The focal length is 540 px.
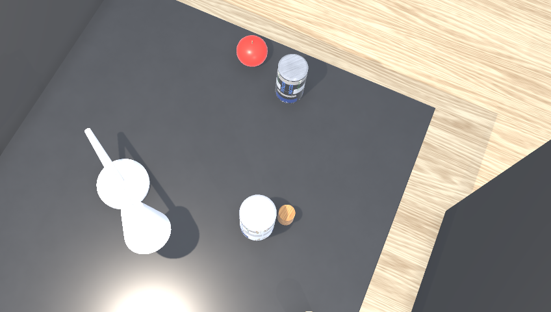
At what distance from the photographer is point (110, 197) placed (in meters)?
1.162

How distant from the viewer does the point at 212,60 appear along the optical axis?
1.304 meters

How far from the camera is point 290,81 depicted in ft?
3.832

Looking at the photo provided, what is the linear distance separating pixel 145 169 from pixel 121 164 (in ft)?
0.178

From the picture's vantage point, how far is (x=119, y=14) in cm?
133.2

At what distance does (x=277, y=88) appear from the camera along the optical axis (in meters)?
1.237

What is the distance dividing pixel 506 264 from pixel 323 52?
113.0 centimetres

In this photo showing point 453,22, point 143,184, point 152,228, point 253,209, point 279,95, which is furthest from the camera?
point 453,22

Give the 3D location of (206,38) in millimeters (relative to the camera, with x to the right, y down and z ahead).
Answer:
(-169, -286, 1322)

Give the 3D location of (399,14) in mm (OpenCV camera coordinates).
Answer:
(488, -554, 2128)

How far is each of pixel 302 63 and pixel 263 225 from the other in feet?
1.195

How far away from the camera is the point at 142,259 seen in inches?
44.87

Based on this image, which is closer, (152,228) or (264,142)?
(152,228)

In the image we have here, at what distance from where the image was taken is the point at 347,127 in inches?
49.76

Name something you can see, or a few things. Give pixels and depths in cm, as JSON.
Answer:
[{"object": "can", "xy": [257, 217], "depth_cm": 107.0}, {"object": "cylinder", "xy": [286, 214], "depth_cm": 114.2}]

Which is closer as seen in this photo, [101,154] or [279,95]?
[101,154]

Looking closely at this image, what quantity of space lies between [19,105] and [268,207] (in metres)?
0.596

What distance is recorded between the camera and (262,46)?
4.112 feet
